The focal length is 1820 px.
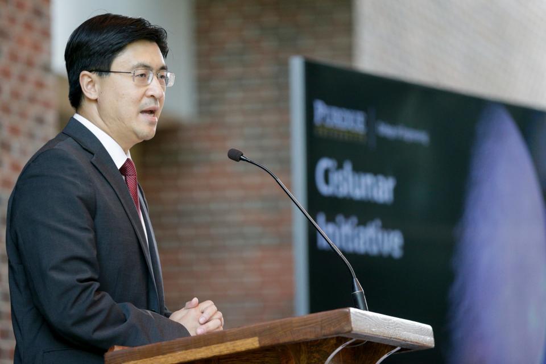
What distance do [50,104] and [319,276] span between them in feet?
8.64

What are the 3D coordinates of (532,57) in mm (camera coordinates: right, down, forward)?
(3099, -1490, 21672)

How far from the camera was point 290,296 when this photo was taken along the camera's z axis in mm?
13664

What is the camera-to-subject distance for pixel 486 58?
752 inches

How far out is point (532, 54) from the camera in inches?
853

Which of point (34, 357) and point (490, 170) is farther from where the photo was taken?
point (490, 170)

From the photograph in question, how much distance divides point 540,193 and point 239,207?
12.4ft

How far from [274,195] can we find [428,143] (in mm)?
4054

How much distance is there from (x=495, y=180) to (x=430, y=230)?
84cm

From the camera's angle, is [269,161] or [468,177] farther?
[269,161]

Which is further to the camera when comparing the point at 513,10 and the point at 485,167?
the point at 513,10

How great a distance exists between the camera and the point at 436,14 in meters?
17.0

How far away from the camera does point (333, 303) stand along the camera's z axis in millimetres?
8641

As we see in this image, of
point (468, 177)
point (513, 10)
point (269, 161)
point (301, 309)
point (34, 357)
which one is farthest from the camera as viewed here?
point (513, 10)

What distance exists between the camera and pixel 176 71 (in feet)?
45.9

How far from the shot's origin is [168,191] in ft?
47.2

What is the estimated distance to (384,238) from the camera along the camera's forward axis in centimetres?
928

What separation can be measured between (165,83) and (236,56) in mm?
9152

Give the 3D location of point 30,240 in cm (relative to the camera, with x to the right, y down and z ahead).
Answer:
(-57, 14, 428)

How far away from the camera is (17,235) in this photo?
4434 mm

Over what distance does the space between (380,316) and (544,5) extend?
18963mm

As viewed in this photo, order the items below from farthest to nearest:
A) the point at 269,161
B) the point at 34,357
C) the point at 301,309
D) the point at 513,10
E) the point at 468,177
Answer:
the point at 513,10
the point at 269,161
the point at 468,177
the point at 301,309
the point at 34,357

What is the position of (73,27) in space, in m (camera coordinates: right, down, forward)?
(-1.29, -1.00, 11.73)
